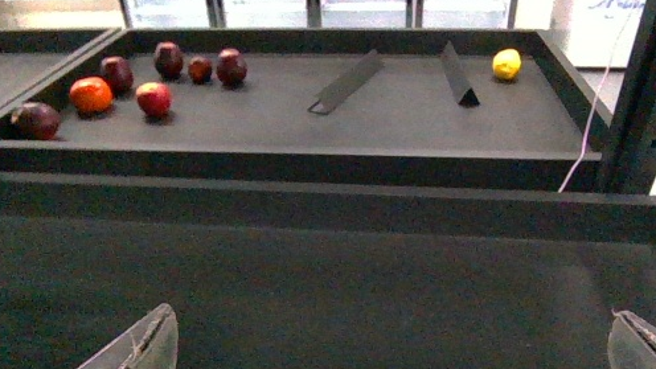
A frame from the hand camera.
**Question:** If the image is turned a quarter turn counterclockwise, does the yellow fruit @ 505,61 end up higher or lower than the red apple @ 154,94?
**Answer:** higher

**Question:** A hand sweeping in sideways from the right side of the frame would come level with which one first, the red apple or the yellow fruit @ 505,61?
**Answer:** the yellow fruit

